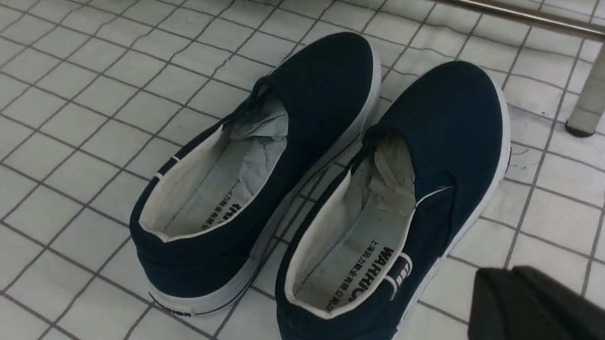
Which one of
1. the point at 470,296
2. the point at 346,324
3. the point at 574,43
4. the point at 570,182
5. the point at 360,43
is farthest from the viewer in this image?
the point at 574,43

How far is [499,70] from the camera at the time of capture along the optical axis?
1.452 ft

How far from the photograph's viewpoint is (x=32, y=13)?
54.9cm

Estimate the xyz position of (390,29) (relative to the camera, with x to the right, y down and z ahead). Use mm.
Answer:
(85, -135, 489)

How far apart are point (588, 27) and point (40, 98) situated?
454 millimetres

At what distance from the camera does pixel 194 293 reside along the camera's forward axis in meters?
0.29

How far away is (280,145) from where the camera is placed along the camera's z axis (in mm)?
346

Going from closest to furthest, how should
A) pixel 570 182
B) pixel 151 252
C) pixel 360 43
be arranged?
pixel 151 252 → pixel 570 182 → pixel 360 43

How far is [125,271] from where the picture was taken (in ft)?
1.12

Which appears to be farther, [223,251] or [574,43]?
[574,43]

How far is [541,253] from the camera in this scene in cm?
32.8

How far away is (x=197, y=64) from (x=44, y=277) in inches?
9.15

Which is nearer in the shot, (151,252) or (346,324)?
(346,324)

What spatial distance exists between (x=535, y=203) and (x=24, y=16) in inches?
21.00

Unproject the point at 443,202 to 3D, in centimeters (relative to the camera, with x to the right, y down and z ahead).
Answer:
(8.5, 1.9, 30.0)

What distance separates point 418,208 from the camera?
286 millimetres

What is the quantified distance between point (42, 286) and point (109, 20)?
30.4 centimetres

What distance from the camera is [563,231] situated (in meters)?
0.34

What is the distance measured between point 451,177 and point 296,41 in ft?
0.79

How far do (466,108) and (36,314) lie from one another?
0.32 meters

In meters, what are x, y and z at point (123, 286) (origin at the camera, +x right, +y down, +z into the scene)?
(-0.119, 0.078, 0.335)

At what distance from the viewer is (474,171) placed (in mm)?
324

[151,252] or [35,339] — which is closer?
[151,252]
